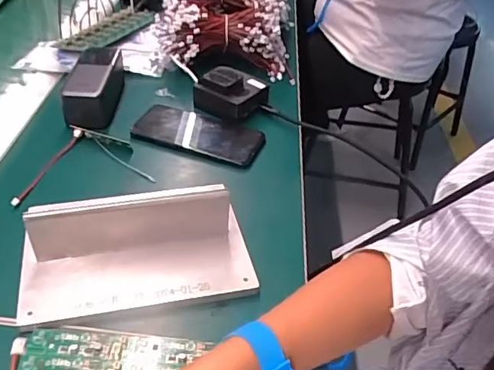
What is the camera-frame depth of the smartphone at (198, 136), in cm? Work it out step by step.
Opposite edges: (139, 118), (259, 151)
Physical size parallel to the image plane ≈ 15.5 cm
Apparent size = √((259 − 139)² + (151 − 118)²) = 124 px
Focal length ≈ 480 px
Distance from the camera = focal length × physical size / apparent size = 480 × 15.5 / 124 = 60.0 cm
